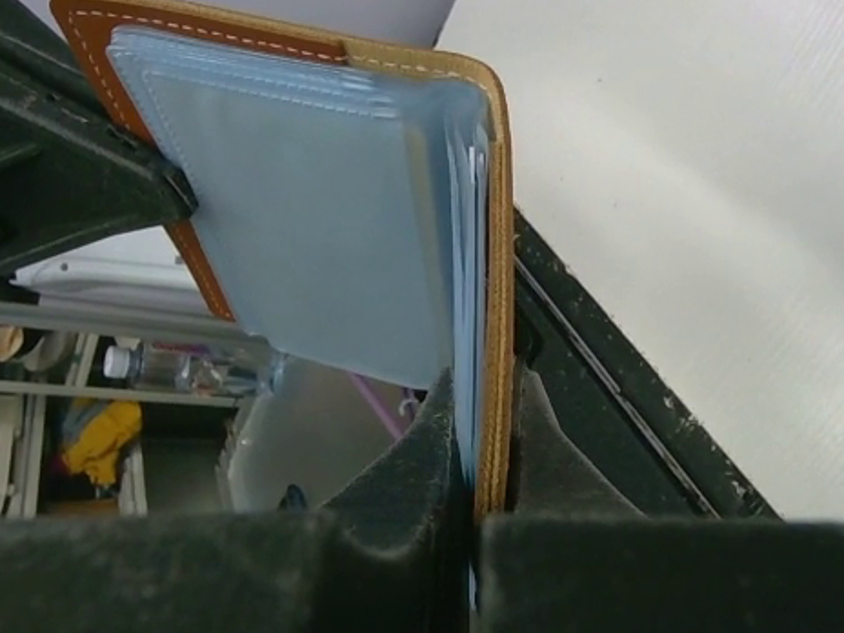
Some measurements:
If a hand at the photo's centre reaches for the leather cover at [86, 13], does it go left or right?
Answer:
Left.
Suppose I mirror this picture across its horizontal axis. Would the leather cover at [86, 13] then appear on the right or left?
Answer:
Left.
